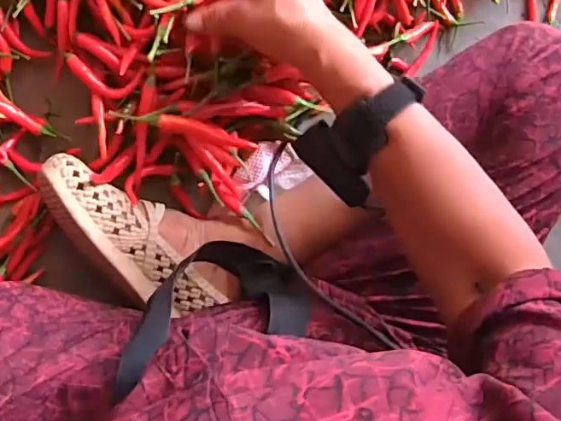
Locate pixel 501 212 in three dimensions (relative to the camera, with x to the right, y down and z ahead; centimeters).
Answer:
(14.3, 0.6, 31.7)

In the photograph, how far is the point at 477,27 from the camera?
0.541 meters

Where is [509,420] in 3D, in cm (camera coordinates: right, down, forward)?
(11.2, 10.1, 21.9)

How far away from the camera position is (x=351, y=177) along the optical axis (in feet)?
1.276

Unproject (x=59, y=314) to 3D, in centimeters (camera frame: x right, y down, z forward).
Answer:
(-16.8, 8.6, 38.1)

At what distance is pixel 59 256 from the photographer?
0.492 meters

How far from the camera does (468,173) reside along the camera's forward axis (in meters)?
0.326

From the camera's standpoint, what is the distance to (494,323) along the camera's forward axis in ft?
0.941

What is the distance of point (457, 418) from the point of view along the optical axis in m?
0.227

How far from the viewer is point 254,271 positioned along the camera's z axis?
1.553 ft

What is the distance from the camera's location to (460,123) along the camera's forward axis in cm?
40.9

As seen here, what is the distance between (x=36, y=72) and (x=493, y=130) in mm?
409

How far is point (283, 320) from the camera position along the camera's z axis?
1.186 feet
